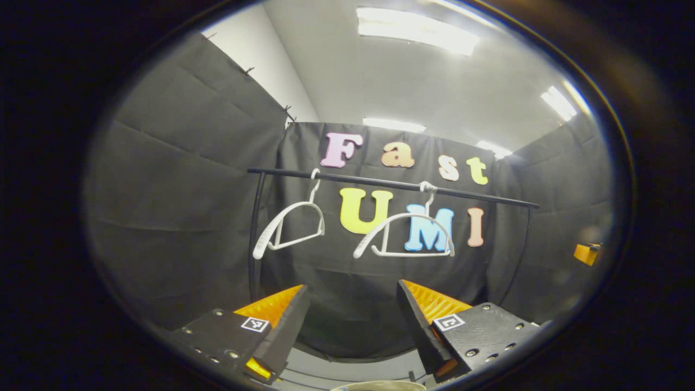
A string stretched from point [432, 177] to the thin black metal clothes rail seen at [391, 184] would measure eighty-five centimetres.
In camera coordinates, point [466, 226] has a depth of ninety-one centimetres.
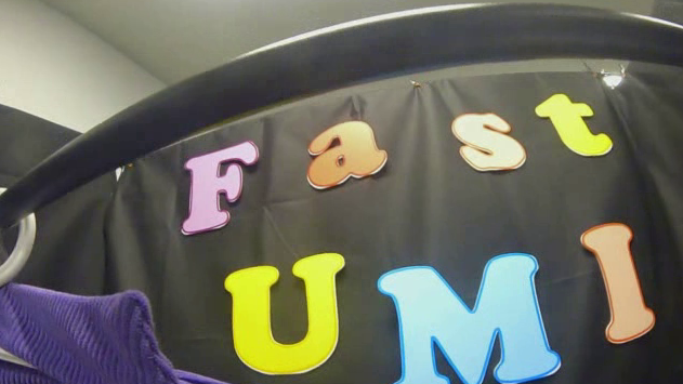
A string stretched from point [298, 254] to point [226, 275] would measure twenty centimetres.
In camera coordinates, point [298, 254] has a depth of seventy-seven centimetres.
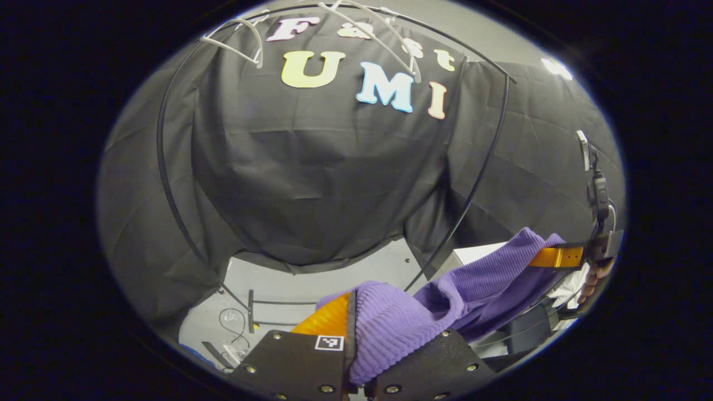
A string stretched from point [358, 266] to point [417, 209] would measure sixty-seven centimetres.
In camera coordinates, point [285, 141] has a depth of seventy-six centimetres.
